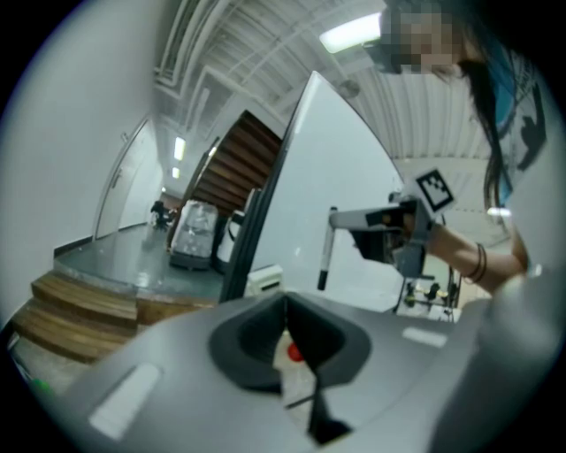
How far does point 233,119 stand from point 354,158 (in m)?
2.263

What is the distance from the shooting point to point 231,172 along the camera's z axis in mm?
2383

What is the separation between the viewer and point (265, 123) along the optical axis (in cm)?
176.7

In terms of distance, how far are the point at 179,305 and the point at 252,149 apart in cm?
246.1

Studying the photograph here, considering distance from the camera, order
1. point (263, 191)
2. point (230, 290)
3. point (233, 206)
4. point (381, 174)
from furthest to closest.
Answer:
1. point (233, 206)
2. point (381, 174)
3. point (263, 191)
4. point (230, 290)

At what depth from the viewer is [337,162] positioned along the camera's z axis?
14.31 inches

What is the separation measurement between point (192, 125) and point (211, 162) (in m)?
0.877

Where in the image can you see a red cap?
(294, 351)

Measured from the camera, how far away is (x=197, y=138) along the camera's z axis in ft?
7.229

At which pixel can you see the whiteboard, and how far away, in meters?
(340, 168), 0.370 meters

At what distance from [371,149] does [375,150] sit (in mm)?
42

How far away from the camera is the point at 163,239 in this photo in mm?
2703

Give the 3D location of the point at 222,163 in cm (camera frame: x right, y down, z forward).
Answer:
(-113.7, -117.4, 220.4)

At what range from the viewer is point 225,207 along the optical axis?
2775mm

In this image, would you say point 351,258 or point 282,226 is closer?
point 282,226

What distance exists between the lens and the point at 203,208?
2.118m

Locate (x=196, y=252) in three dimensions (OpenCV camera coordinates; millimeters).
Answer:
(-1457, 438, 1979)

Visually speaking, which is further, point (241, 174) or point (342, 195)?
point (241, 174)

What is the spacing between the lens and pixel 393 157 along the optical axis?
5.774 feet
